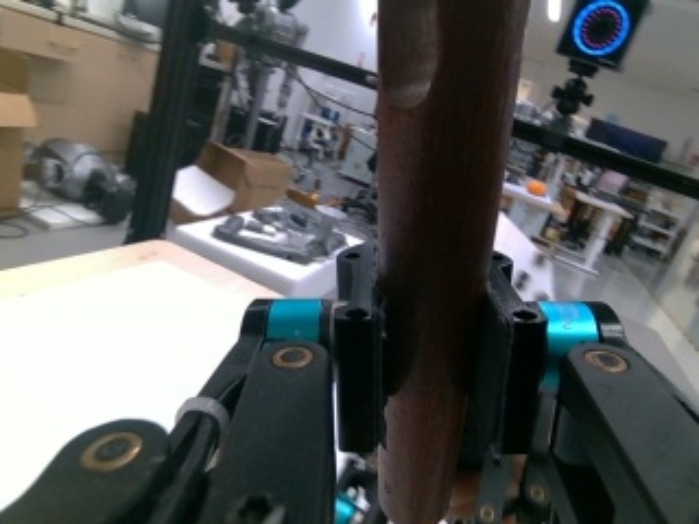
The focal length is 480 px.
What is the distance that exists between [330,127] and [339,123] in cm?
11.1

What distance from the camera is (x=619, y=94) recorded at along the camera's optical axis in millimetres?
5084

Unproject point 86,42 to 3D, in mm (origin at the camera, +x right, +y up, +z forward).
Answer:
(-1435, 1201, 2649)

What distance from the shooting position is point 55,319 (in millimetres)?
489

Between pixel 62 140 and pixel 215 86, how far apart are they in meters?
1.446

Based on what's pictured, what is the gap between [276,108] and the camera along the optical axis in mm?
3934

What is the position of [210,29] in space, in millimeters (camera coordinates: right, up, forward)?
(-375, 631, 1301)

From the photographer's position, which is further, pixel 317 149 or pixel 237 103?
pixel 317 149

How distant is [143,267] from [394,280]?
0.629m

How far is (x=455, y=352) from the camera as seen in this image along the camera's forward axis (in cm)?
8.9

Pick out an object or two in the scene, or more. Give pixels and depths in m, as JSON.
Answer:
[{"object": "wooden handle", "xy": [446, 219], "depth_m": 0.078}]

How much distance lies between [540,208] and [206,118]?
8.272ft

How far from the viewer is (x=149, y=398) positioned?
0.426 metres

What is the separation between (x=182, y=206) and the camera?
2399 millimetres

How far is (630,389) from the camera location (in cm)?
6.3

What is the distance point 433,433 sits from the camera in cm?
9.8

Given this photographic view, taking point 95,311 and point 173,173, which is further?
point 173,173

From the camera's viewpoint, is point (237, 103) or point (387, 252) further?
point (237, 103)
